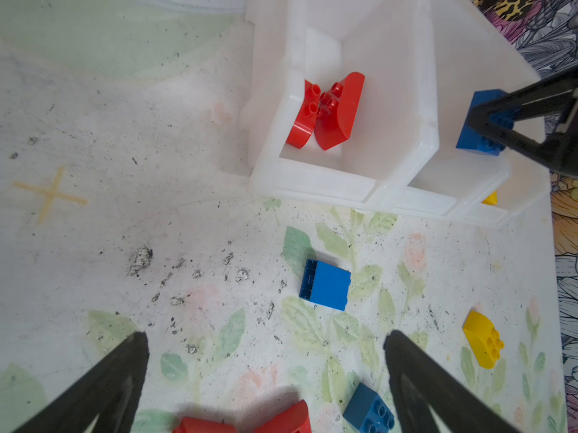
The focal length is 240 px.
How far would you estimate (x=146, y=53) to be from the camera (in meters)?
0.15

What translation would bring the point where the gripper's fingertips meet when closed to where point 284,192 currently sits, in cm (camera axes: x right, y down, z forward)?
(0.4, -6.4, 7.1)

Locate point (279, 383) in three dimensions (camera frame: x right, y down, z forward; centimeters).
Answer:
(-0.8, 11.8, 18.8)

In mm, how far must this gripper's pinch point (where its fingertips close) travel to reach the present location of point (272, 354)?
103

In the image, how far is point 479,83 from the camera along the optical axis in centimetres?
25.8

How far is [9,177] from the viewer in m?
0.11

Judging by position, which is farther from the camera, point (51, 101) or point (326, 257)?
point (326, 257)

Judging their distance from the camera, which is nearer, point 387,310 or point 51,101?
point 51,101

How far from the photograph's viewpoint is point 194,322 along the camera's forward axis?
0.16 m

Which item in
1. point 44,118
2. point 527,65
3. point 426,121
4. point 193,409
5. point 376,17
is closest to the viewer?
point 44,118

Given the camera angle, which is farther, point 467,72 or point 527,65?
point 527,65

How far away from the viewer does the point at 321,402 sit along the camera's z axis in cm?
20.7

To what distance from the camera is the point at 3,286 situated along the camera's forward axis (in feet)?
0.36

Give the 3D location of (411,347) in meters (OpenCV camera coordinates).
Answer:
(0.041, 0.042, 0.087)

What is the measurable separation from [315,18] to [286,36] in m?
0.13

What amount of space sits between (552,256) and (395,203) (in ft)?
1.71

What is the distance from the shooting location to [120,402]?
78mm

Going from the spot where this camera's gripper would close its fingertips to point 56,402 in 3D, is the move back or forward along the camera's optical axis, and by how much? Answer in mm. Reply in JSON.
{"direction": "back", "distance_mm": 37}

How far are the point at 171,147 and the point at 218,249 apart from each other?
0.239ft

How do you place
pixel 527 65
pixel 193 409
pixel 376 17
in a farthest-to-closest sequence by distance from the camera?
pixel 527 65
pixel 376 17
pixel 193 409

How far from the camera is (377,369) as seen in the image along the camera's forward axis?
244mm

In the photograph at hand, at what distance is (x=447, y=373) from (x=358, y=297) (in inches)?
6.46

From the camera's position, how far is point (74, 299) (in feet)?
0.41

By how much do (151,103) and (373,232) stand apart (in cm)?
22.1

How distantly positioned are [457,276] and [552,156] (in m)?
0.19

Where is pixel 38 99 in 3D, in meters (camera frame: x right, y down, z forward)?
(-0.139, -0.061, 0.122)

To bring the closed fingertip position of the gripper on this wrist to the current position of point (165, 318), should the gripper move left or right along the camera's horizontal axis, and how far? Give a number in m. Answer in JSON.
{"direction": "left", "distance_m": 0.070}
